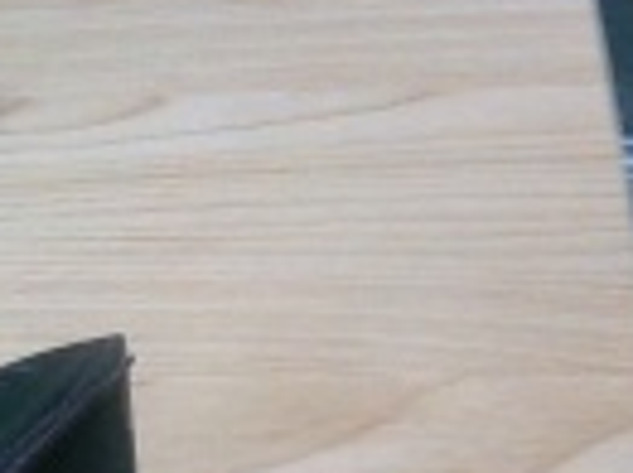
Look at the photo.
the depth at the spot at (601, 89) (m)?

0.247 m

So how much further back is the spot at (248, 132) than the spot at (142, 451), then (m)?

0.075 m

The spot at (398, 369) to the spot at (321, 156), how far (m)?

0.069 m

From the spot at (326, 460), how far is the spot at (142, 451) (m)?

0.030 m

Range to the spot at (398, 369) (m)?

0.180 m

Compute the depth of the spot at (321, 156) in camera coordinates. I need it in m.

0.235 m

Is the spot at (210, 407) at less than 0.3 m from the camera? Answer yes or no.

yes

Depth of the spot at (326, 460) from the viewer (m)?

0.166 m

